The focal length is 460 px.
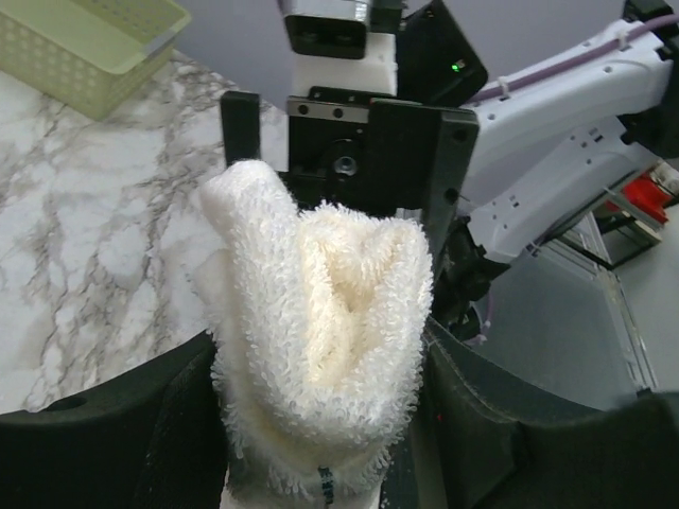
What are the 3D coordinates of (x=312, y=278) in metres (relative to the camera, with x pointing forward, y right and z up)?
(0.106, -0.006, -0.006)

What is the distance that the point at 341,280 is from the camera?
10.9 centimetres

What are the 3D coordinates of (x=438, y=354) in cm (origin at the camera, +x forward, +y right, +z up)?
(10.1, 2.2, -2.2)

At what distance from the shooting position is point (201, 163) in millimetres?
605

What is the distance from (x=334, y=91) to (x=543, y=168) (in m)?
0.316

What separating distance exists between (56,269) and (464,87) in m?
0.395

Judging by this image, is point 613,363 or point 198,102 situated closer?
point 198,102

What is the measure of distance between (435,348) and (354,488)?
0.037m

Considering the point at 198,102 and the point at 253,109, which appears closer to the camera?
the point at 253,109

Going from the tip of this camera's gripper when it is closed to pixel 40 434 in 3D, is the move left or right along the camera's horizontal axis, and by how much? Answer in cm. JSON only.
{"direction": "left", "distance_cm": 2.6}

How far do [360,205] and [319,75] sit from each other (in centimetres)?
8.1

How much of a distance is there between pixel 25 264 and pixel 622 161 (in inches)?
22.41

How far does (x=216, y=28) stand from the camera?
2.390ft

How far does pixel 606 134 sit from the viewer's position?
43.6 centimetres

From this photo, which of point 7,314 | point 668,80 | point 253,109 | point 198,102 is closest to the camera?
point 253,109

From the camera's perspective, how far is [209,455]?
0.336ft

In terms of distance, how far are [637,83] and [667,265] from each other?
6.542 ft

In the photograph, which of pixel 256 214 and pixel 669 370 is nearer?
pixel 256 214

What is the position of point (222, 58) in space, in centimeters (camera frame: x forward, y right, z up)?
(75.9, -19.2, 32.1)

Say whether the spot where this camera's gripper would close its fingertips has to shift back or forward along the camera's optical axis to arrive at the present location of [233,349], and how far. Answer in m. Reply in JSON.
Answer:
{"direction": "back", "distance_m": 0.047}

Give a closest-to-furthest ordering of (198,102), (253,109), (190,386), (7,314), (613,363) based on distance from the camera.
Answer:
(190,386), (253,109), (7,314), (198,102), (613,363)

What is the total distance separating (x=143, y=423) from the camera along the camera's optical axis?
7.0cm

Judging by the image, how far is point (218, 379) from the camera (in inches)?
4.17

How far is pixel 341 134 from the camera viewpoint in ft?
0.920

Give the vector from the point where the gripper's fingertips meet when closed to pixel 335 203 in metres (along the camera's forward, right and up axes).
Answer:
(0.144, 0.003, 0.053)

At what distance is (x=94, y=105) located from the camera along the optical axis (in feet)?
1.779

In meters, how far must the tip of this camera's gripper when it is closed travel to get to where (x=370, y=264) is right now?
0.046
